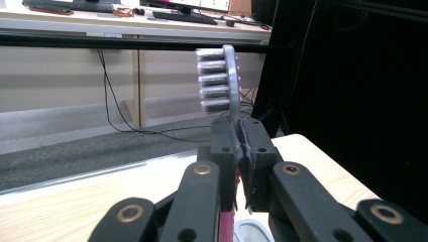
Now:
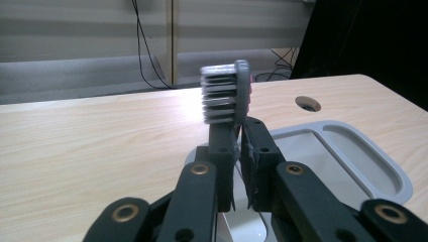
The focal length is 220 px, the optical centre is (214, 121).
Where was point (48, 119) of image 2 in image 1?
[19, 214]
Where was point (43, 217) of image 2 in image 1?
out of view
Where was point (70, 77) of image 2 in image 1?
[30, 124]
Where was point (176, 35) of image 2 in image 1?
[142, 83]
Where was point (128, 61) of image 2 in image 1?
[94, 104]
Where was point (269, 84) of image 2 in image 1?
hidden
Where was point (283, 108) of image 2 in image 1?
hidden
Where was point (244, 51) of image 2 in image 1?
hidden
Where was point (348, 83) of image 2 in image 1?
[286, 144]
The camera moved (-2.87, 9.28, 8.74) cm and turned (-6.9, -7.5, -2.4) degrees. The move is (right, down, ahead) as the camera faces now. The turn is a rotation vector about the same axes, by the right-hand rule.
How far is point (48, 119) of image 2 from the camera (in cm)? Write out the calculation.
Match in image 1: (19, 214)
Lens distortion: small
Corrected for the turn = (19, 214) rotated by (6.9, 7.5, 2.4) degrees = (69, 170)
Parallax in y = 170 - 119 = 51 px
Pixels from centre = 170 - 121 = 49 px
Depth = (focal length · move down - pixels from centre · move ahead) / parallax = (220 · 9.28 - 49 · 8.74) / 51 = (2041.6 - 428.26) / 51 = 1613.34 / 51 = 31.6 cm
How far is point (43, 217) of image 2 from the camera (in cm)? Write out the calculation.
Match in image 1: out of view, so can't triangulate
Depth by eye ≈ 21.0 cm
